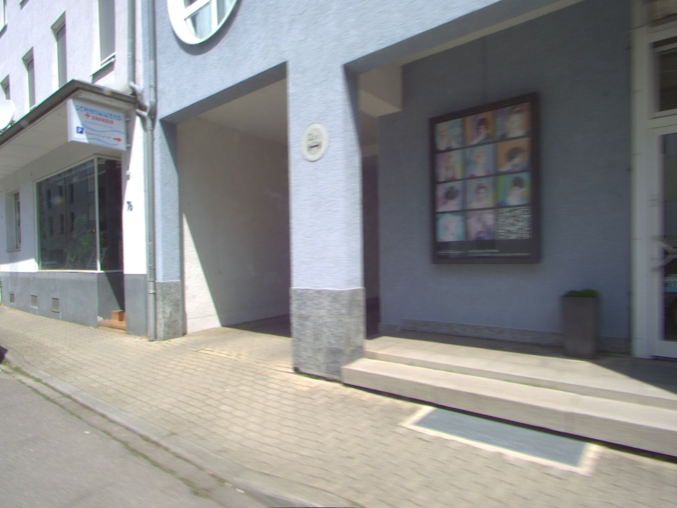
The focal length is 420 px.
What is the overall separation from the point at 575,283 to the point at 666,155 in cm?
144

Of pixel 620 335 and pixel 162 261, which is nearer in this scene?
pixel 620 335

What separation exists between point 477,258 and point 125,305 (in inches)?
286

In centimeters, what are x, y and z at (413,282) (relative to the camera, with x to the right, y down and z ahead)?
(105, 39, 595)

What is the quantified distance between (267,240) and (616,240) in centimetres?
667

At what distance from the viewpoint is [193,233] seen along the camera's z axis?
7.67 m

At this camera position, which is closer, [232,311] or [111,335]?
[111,335]

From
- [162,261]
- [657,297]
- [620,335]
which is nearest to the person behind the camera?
[657,297]

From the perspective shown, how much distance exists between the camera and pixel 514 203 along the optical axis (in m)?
5.02

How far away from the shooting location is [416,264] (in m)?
5.93

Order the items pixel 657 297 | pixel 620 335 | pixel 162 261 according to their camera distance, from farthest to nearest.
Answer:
pixel 162 261
pixel 620 335
pixel 657 297

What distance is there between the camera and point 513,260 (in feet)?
16.4

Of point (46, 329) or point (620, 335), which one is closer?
point (620, 335)

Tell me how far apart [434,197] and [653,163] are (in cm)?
222

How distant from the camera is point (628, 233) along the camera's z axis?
4499mm

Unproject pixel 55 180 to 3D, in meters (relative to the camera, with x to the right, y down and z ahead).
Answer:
(-7.61, -1.89, 10.78)

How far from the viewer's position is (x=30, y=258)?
1108cm

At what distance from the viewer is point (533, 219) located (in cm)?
489

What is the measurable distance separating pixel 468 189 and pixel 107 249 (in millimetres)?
7539

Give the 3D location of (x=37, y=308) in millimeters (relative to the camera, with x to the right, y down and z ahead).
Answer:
(-8114, 1406, 10714)

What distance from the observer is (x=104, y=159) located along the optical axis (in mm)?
8769

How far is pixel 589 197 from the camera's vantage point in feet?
15.4

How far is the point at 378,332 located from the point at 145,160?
509cm
